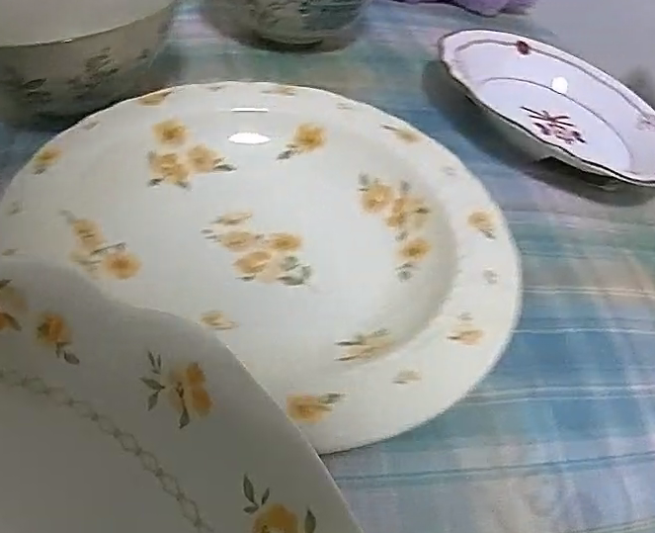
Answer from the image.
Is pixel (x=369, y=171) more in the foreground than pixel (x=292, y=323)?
No
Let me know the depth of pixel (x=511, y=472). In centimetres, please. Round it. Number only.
20
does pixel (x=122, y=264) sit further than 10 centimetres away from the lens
Yes
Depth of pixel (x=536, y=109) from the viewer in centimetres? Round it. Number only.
40
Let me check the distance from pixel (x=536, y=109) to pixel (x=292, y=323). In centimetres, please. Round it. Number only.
27
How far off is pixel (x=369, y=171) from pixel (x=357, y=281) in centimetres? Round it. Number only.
6
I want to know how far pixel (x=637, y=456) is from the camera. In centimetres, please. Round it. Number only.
22
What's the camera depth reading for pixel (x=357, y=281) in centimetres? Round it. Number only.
25
